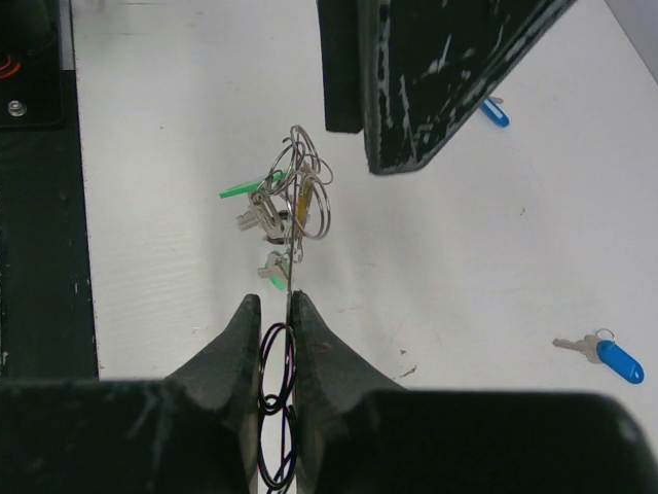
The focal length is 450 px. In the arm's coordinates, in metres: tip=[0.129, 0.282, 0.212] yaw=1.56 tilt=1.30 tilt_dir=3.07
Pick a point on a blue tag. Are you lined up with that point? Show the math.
Blue tag: at (616, 357)
Spot straight below the gripper: (228, 381)
Error right in the image: about 0.339 m
Error up in the image: about 0.027 m
Image right, in the arm's axes = (cos(yaw), sin(yaw)) = (cos(1.56), sin(1.56)) = (0.011, 1.000)
Image up, in the arm's axes = (-sin(yaw), cos(yaw)) = (-1.000, 0.011)
Move = error right * image right + error up * image up = 0.339 * (0.011, 1.000) + 0.027 * (-1.000, 0.011) = (-0.023, 0.339) m
Target = tip + move = (0.129, 0.282) + (-0.023, 0.339) = (0.106, 0.621) m
Distance to move = sqrt((-0.023)^2 + 0.339^2) = 0.340 m
Lined up (within 0.02 m)? 0.340 >= 0.02, so no
